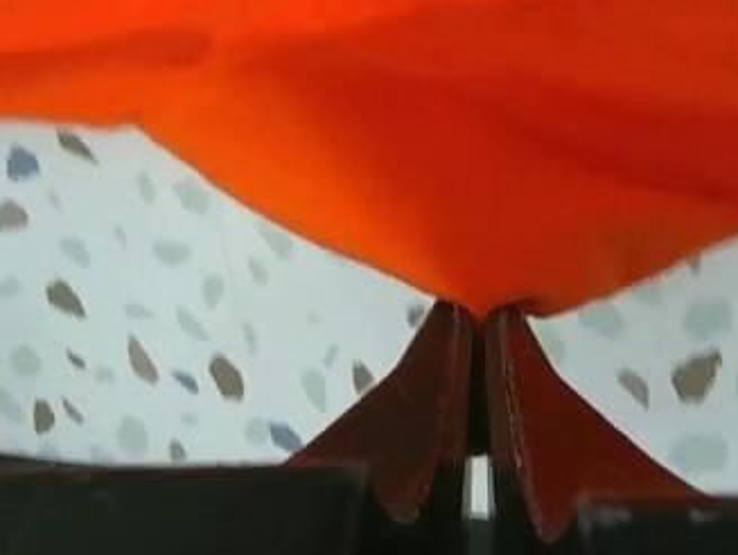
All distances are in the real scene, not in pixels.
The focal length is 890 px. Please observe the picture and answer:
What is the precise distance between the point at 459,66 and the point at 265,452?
18.8 centimetres

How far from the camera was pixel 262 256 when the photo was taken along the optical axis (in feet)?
1.044

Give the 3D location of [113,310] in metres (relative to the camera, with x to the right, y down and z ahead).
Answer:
(-0.099, 0.012, 0.365)

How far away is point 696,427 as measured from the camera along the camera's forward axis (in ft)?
0.877

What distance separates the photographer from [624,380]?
272 mm

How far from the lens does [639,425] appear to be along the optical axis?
277 mm

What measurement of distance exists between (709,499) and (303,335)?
295mm

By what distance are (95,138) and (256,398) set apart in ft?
0.368

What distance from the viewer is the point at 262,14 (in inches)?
10.20

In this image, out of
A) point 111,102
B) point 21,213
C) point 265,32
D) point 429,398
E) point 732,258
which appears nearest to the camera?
point 429,398

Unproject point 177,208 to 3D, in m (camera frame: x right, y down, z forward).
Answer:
(-0.067, -0.025, 0.327)

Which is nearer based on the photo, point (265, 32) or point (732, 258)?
point (732, 258)

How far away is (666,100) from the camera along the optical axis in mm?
218

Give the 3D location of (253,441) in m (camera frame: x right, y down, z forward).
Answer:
(-0.044, 0.063, 0.360)

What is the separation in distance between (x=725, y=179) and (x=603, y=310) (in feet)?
0.198

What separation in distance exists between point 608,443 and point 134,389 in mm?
319

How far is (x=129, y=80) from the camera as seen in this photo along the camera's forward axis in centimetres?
29.2

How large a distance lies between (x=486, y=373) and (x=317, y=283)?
20.6 cm

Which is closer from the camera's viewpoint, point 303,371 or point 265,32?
point 265,32

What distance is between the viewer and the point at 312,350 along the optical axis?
12.86 inches

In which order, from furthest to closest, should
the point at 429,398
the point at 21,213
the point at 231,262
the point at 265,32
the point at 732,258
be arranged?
the point at 21,213, the point at 231,262, the point at 265,32, the point at 732,258, the point at 429,398

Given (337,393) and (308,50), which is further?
(337,393)

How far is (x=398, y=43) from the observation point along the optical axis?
0.799 ft
